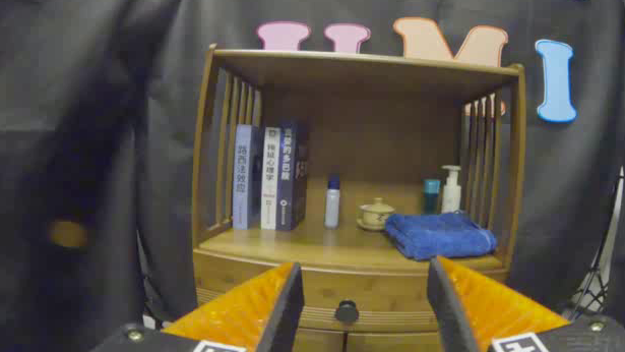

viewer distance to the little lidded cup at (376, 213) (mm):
755
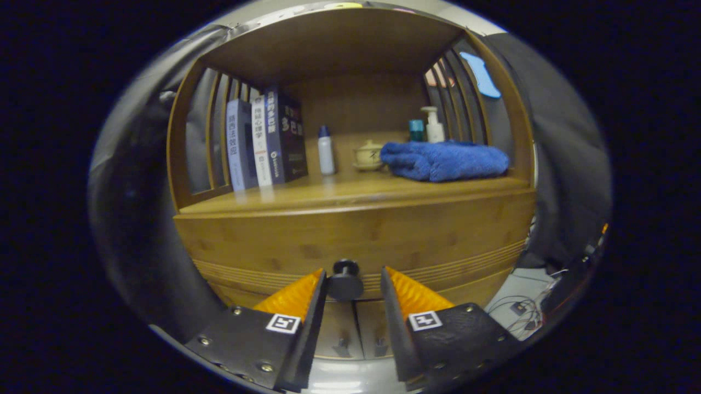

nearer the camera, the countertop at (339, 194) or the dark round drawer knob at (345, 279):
dark round drawer knob
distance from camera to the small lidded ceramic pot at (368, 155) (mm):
393
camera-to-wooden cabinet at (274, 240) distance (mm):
179
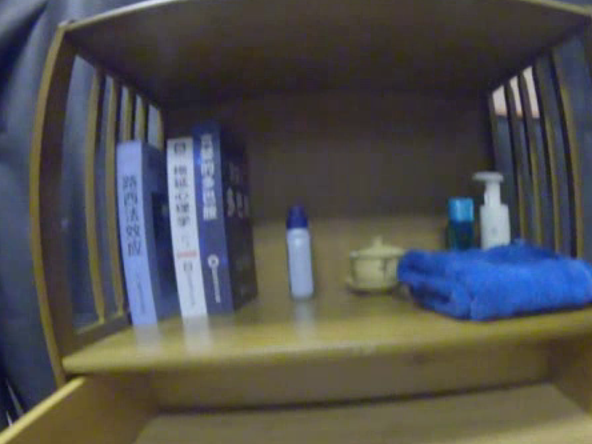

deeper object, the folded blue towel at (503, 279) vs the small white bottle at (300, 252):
small white bottle
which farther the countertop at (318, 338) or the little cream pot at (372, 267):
little cream pot
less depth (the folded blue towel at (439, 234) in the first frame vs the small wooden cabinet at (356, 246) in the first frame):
folded blue towel
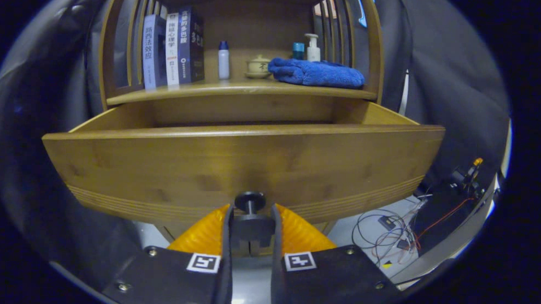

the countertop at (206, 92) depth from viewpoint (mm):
261
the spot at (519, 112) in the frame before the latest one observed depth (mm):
608
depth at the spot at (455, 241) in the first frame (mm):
540
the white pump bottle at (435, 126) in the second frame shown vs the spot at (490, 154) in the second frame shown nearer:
spot at (490, 154) in the second frame shown
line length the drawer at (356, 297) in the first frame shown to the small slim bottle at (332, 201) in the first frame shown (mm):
311
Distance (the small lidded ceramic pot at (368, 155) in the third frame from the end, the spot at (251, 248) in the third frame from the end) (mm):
320
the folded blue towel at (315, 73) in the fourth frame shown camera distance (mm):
293
